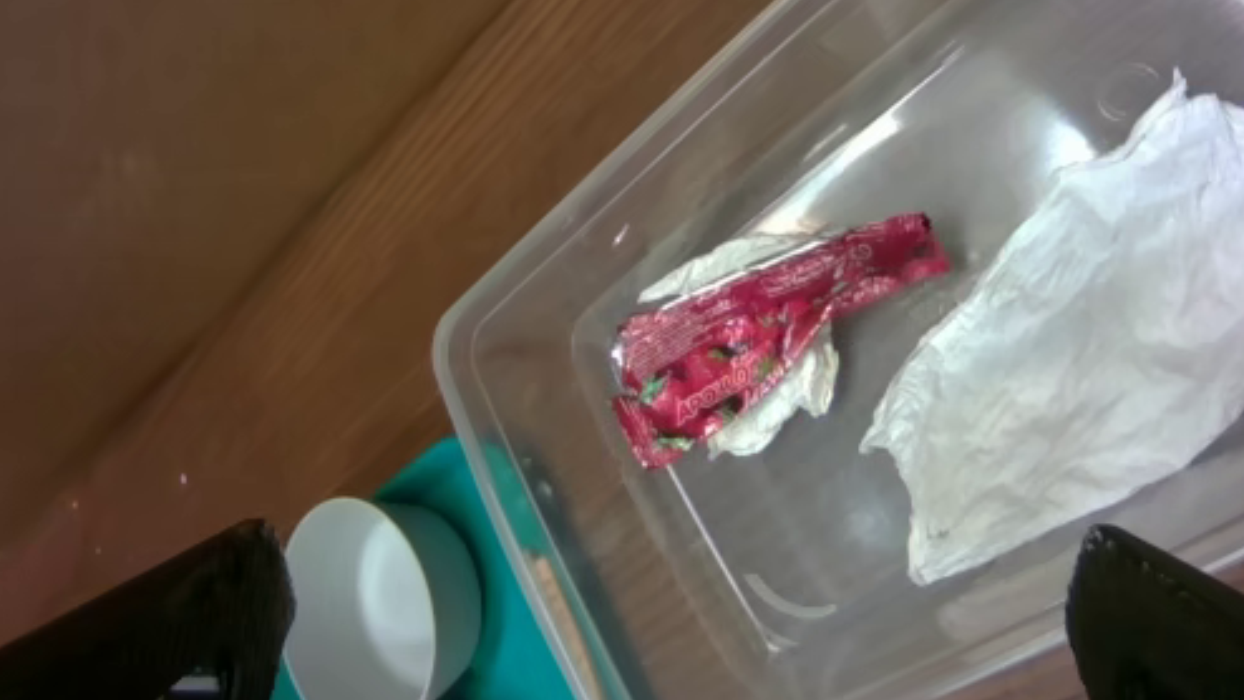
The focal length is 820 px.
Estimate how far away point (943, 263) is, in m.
0.29
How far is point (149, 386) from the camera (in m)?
0.61
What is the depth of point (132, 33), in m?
0.35
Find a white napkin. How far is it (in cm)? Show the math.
Position in the image: (1182, 263)
Edge pixels: (1009, 242), (1209, 442)
Size in pixels = √((1209 - 1009)² + (442 - 242)²) = 283 px
Actual size ≈ 8.9 cm
Distance from the camera = focal length · actual size / size in pixels = 820 · 8.9 / 283 = 25.8 cm
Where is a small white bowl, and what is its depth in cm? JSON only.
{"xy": [384, 635], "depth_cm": 45.7}
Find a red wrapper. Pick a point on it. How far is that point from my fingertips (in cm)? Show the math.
Where the fingertips would meet: pixel (673, 568), depth ≈ 9.5 cm
Red wrapper: pixel (708, 351), depth ≈ 31.5 cm
Forward = object depth - fingertip depth = 31.5 - 9.5 = 22.0 cm
Right of the fingertips ≈ 1.3 cm
Down from the fingertips ≈ -0.3 cm
Total distance = √(forward² + right² + down²) = √(22.0² + 1.3² + (-0.3)²) = 22.0 cm
